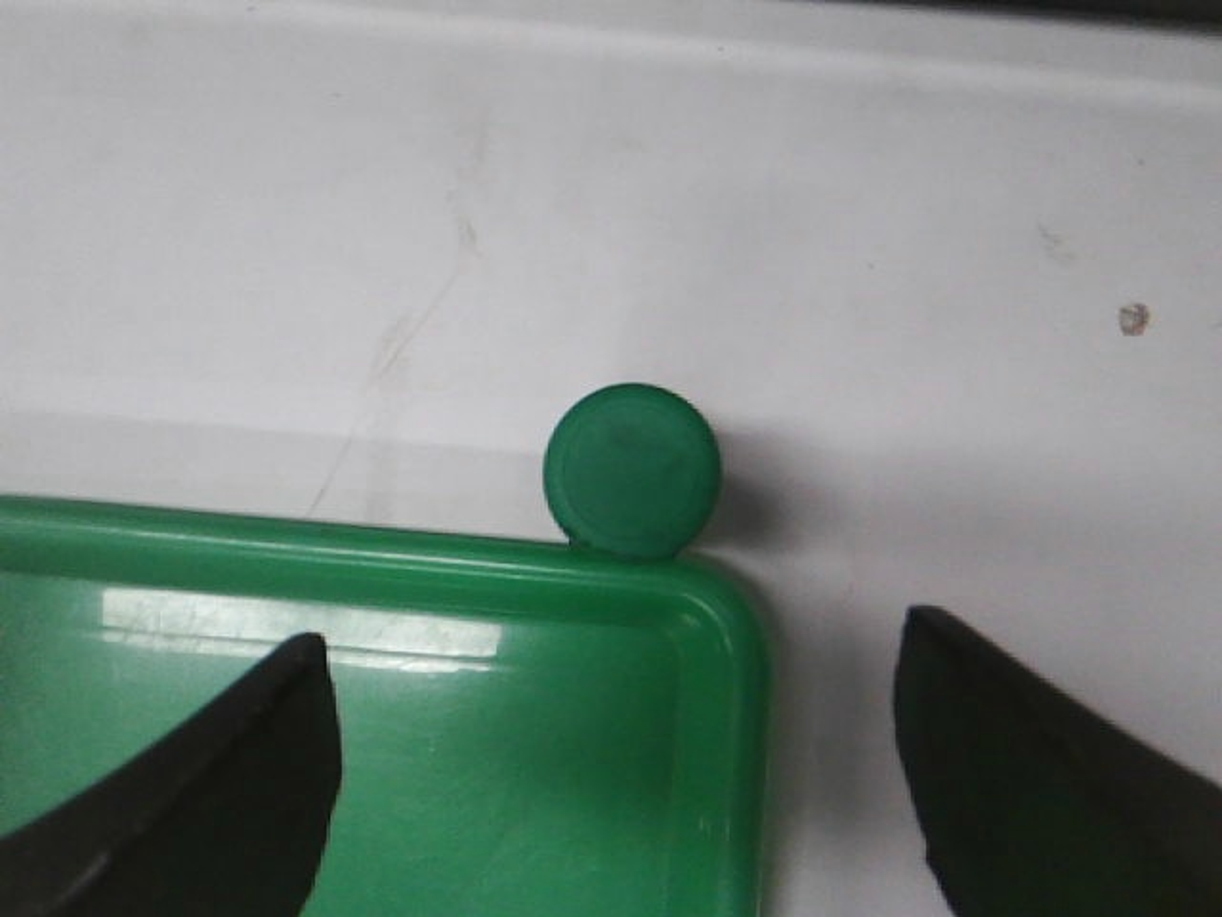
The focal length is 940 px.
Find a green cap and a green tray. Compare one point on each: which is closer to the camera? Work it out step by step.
Green cap: at (634, 463), depth ≈ 20.3 cm
Green tray: at (554, 717), depth ≈ 27.1 cm
Compare the depths: 20.3 < 27.1
Closer: green cap
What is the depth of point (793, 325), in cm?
28.3
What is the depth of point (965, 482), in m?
0.277
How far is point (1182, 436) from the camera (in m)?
0.277
